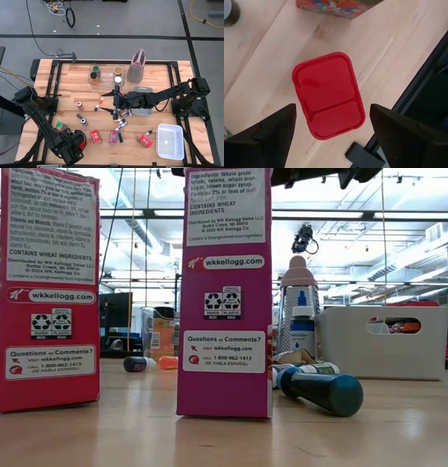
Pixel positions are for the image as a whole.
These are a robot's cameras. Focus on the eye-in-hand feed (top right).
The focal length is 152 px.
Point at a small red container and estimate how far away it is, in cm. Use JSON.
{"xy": [328, 95], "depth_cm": 11.9}
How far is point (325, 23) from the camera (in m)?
0.188
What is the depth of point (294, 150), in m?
0.213
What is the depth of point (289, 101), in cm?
20.0
